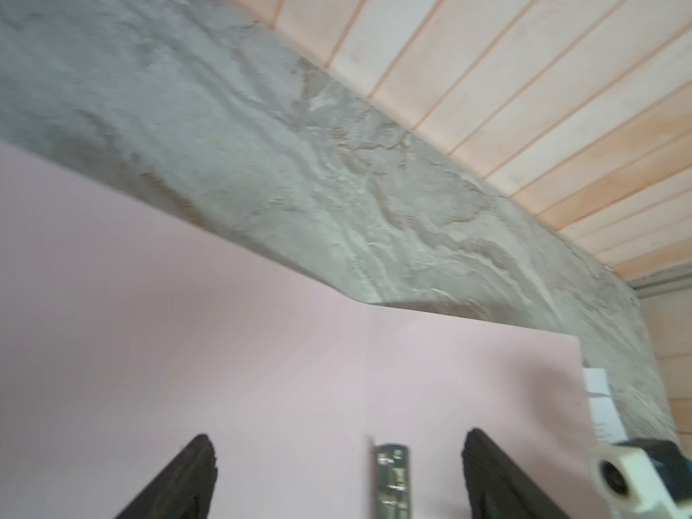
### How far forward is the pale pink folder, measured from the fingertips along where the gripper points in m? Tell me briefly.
Roughly 0.085 m ahead of the tips.

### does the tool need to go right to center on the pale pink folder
Nope.

